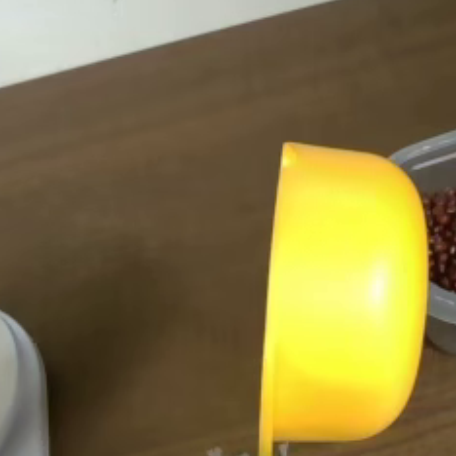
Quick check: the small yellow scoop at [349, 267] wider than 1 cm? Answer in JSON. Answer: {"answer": true}
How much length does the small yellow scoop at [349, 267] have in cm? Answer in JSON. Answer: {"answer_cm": 5}
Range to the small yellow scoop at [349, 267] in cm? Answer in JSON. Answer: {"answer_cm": 9}
